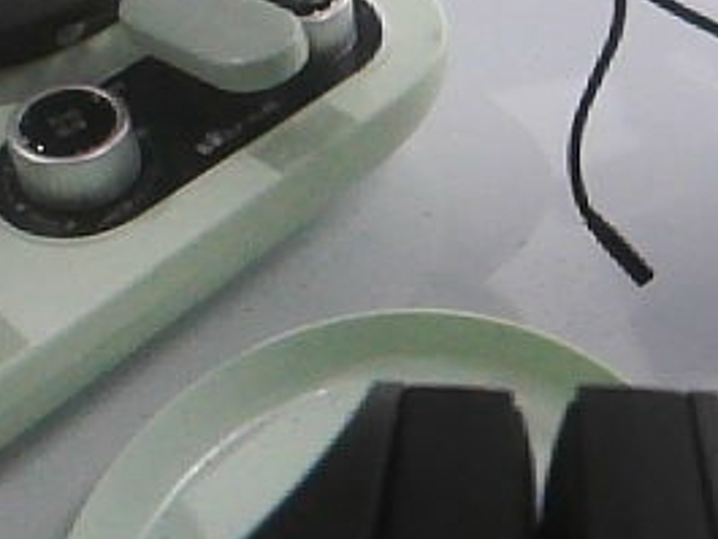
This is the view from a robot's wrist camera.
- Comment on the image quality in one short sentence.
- The image is soft and low in resolution, with fine details blurred.
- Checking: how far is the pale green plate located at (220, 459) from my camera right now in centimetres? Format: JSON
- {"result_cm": 40.7}
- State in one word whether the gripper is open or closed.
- Closed
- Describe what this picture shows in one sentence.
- A dark two-fingered gripper is over a pale green plate on a light grey surface, with a pale green appliance-like object with knobs at the upper left and a black cable at the upper right.
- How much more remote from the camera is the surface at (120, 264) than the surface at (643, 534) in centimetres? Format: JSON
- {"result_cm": 29.9}
